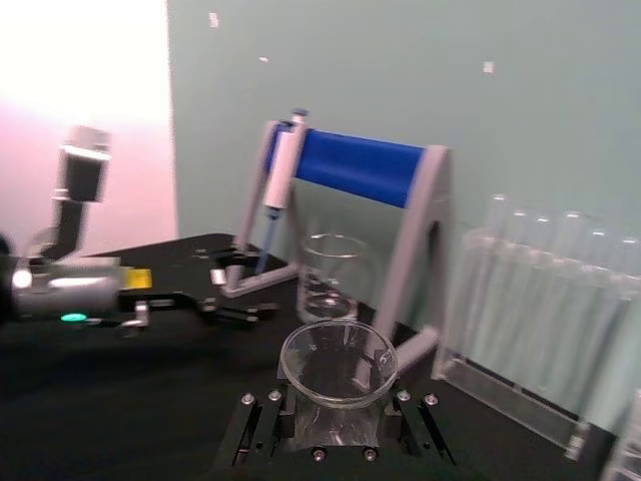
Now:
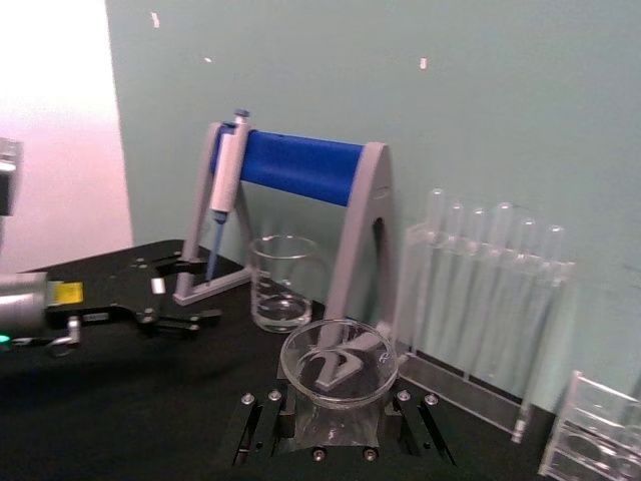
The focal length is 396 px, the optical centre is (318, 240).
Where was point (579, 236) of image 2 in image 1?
out of view
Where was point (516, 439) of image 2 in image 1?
[571, 455]
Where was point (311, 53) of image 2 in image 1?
[371, 54]
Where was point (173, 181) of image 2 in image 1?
[221, 177]
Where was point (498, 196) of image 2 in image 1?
[565, 205]
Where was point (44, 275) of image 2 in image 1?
[118, 259]
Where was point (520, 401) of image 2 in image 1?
[576, 417]
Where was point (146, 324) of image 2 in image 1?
[208, 312]
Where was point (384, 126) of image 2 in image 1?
[442, 129]
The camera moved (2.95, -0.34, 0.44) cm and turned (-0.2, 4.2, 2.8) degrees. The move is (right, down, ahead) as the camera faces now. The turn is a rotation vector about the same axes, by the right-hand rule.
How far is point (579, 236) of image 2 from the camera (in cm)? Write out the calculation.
Same point in image 1: out of view, so can't triangulate
Estimated depth ≈ 38.1 cm
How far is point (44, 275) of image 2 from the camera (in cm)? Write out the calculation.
Same point in image 1: (118, 259)
Lens distortion: small
With the camera's turn undone = (118, 259) rotated by (0.2, -4.2, -2.8) degrees = (81, 269)
Parallax in x = 81 - 44 = 37 px
Pixels from centre = 81 - 318 = -237 px
Depth = (focal length × move right - pixels from centre × move ahead) / parallax = (396 × 2.95 - (-237) × 0.44) / 37 = (1168.2 - (-104.28)) / 37 = 1272.48 / 37 = 34.4 cm
